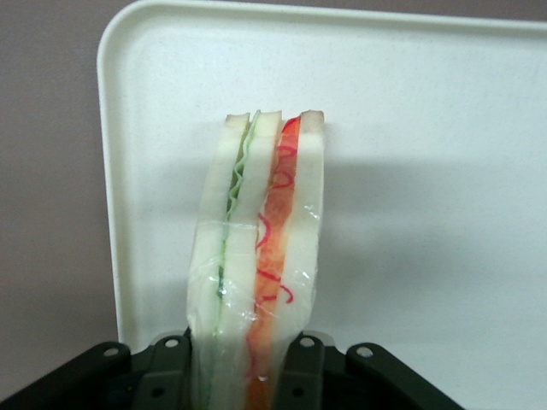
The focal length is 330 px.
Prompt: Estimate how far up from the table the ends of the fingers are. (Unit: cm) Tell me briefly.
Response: The drop is 4.8 cm.

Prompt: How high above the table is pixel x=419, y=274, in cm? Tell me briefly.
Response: Its height is 0.0 cm.

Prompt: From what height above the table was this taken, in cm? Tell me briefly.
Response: The camera is at 19.3 cm.

